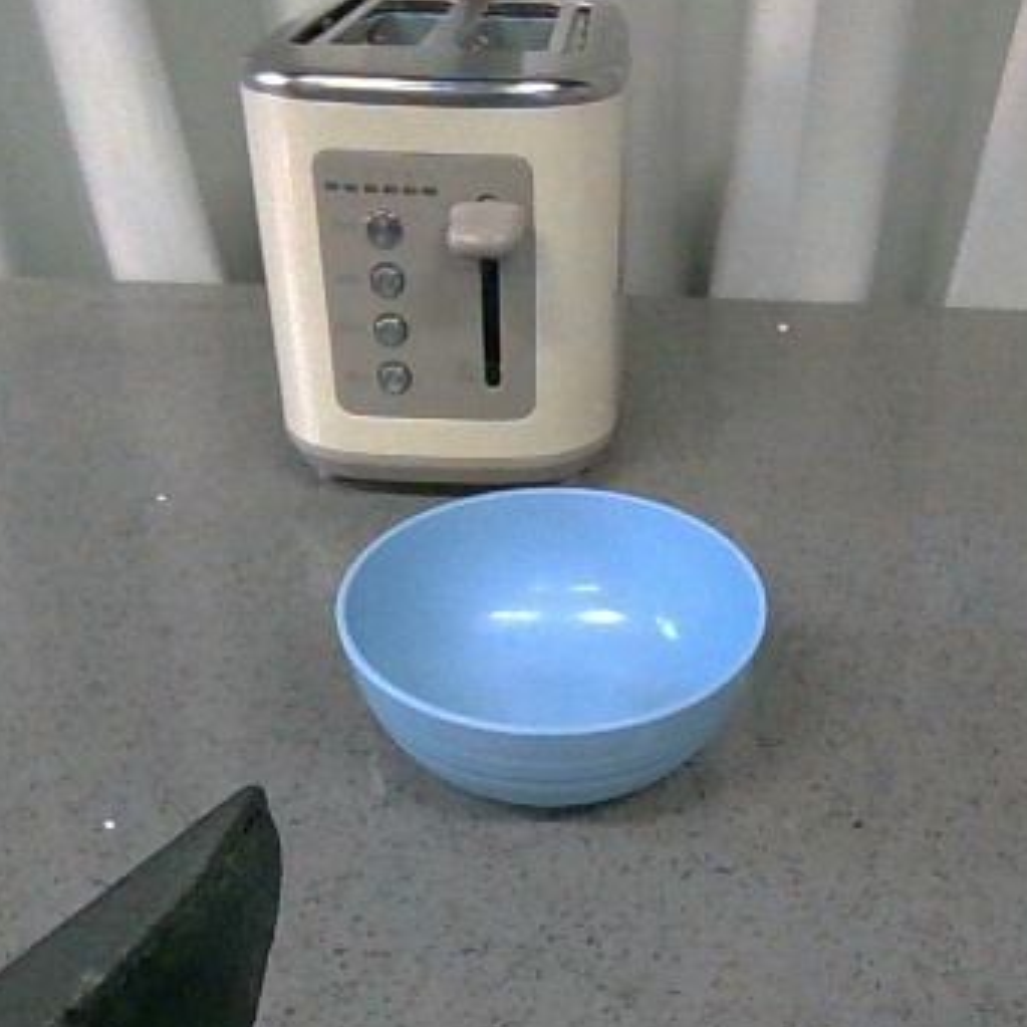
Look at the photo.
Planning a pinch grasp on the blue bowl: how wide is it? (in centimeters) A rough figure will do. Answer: 13 cm
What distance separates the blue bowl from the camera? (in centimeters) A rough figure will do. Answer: 43 cm
